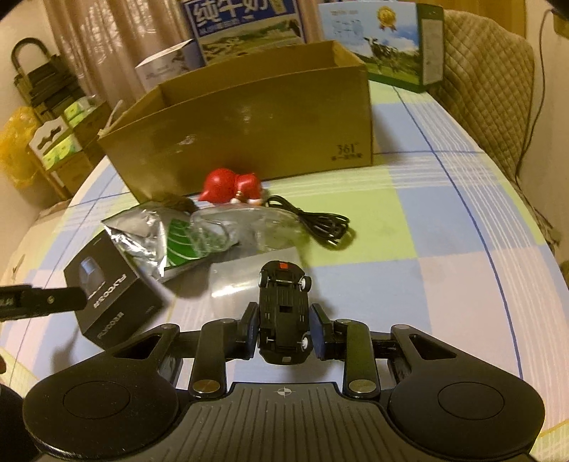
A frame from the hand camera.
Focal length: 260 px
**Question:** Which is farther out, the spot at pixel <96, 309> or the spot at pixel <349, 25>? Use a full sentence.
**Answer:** Of the spot at pixel <96, 309> and the spot at pixel <349, 25>, the more remote from the camera is the spot at pixel <349, 25>.

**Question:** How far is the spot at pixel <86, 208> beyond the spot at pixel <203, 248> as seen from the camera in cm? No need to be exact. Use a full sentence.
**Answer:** The camera's distance to the spot at pixel <86, 208> is greater than its distance to the spot at pixel <203, 248> by 20 cm.

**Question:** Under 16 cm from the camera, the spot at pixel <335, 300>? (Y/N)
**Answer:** N

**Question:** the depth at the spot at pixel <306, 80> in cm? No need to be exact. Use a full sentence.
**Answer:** Seen from the camera, the spot at pixel <306, 80> lies at a depth of 23 cm.

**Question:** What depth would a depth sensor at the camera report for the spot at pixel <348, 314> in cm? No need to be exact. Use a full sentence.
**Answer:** The distance from the camera to the spot at pixel <348, 314> is 20 cm.

